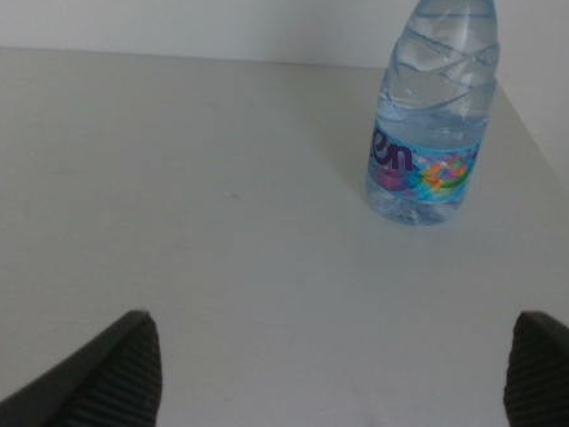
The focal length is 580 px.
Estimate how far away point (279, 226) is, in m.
0.37
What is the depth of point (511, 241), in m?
0.38
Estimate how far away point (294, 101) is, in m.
0.51
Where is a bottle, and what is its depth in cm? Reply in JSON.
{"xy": [439, 78], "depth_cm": 31.6}
